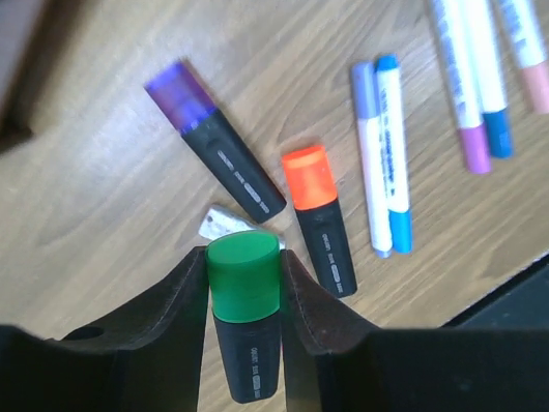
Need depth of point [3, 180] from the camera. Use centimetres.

It's roughly 25.2 centimetres from the lens.

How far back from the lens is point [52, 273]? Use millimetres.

It's 279 millimetres away.

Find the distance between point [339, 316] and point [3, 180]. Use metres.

Looks like 0.254 metres.

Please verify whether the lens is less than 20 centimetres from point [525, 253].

Nope.

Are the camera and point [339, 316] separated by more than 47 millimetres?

Yep.

